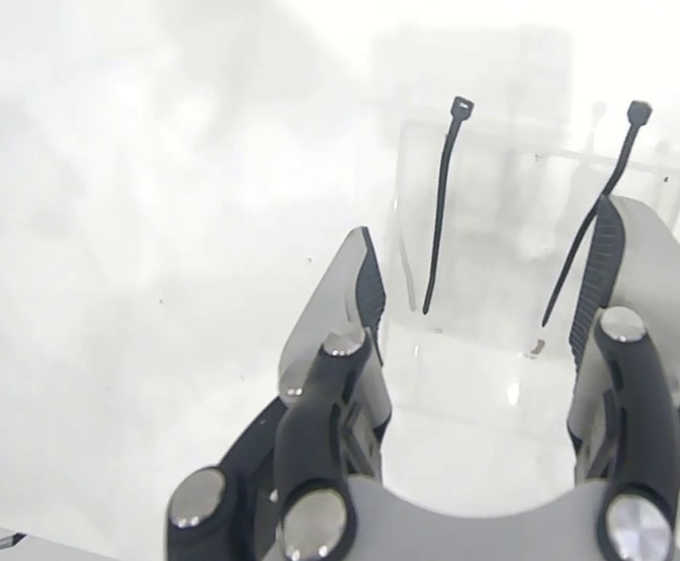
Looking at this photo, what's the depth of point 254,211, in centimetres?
About 19.1 cm.
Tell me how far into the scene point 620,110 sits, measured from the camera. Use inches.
About 4.5 in.
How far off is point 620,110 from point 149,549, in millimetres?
About 345 mm.
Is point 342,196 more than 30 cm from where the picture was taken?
No.
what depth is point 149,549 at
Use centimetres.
About 31.7 cm.
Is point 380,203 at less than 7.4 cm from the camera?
No.
